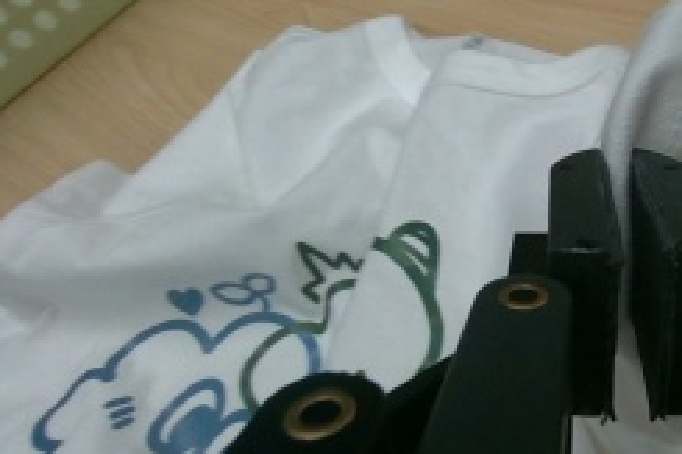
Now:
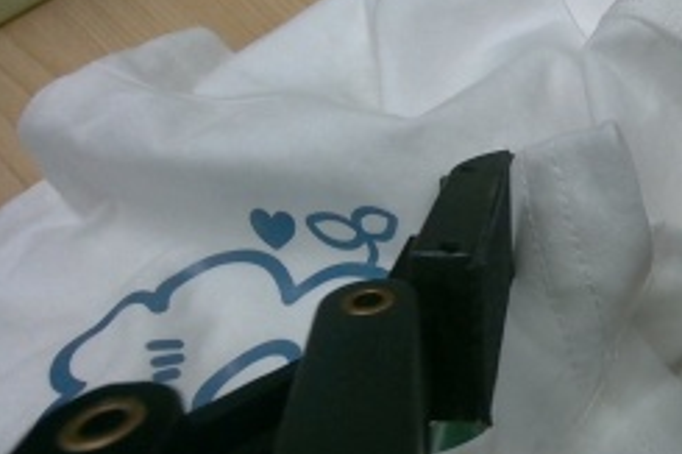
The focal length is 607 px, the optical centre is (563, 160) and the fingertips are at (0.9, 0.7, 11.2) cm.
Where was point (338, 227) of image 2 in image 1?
[235, 290]
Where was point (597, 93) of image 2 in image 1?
[413, 151]
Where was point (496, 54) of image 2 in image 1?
[334, 139]
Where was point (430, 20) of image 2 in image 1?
[282, 122]
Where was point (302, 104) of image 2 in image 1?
[188, 207]
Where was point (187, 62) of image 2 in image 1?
[93, 191]
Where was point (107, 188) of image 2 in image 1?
[46, 298]
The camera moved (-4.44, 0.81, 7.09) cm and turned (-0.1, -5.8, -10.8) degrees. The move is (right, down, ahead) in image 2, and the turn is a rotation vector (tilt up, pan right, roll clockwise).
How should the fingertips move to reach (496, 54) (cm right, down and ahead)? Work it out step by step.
Same point in image 1: (334, 139)
Lens distortion: small
With the camera's turn undone = (334, 139) rotated by (0.1, 5.8, 10.8) degrees = (409, 103)
Parallax in x = 409 - 496 = -87 px
Pixels from centre = 409 - 563 = -154 px
Depth = (focal length * move right - pixels from centre * move ahead) / parallax = (607 * (-4.44) - (-154) * 7.09) / (-87) = (-2695.08 - (-1091.86)) / (-87) = -1603.22 / (-87) = 18.4 cm
Right of the camera = (x - centre x) * depth / focal length = (496 - 563) * 18.4 / 607 = -2.0 cm
Down from the camera = (y - centre y) * depth / focal length = (54 - 160) * 18.4 / 607 = -3.2 cm
Offset = (right, down, depth) - fingertips = (-2.0, -3.2, 18.4) - (0.9, 0.7, 11.2) = (-2.9, -3.9, 7.2) cm
Between the fingers? no
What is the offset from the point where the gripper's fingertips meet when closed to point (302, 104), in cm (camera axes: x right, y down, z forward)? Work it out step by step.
Same point in image 1: (188, 207)
Lens distortion: small
With the camera's turn undone = (188, 207) rotated by (0.1, 5.8, 10.8) degrees = (266, 142)
Parallax in y = 142 - 104 = 38 px
Pixels from centre = 142 - 160 = -18 px
Depth = (focal length * move down - pixels from centre * move ahead) / parallax = (607 * 0.81 - (-18) * 7.09) / 38 = (491.67 - (-127.62)) / 38 = 619.29 / 38 = 16.3 cm
Right of the camera = (x - centre x) * depth / focal length = (302 - 563) * 16.3 / 607 = -7.0 cm
Down from the camera = (y - centre y) * depth / focal length = (104 - 160) * 16.3 / 607 = -1.5 cm
Offset = (right, down, depth) - fingertips = (-7.0, -1.5, 16.3) - (0.9, 0.7, 11.2) = (-7.9, -2.2, 5.1) cm
Between the fingers? no
